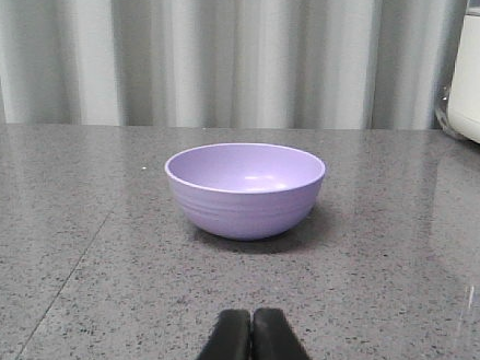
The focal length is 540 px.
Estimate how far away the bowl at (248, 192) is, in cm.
42.1
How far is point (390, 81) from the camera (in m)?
0.83
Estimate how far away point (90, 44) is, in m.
0.78
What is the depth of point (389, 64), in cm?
81.9
